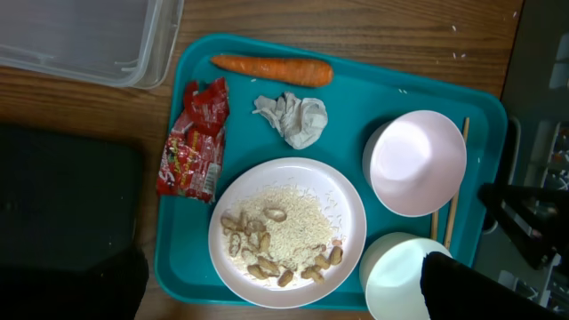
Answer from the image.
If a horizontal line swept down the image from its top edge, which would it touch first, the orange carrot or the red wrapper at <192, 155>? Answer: The orange carrot
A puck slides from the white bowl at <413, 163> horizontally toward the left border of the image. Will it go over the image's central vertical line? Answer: Yes
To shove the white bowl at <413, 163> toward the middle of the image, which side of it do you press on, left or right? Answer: Right
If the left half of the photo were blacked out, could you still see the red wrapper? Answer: No
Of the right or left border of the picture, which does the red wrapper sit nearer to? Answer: Left
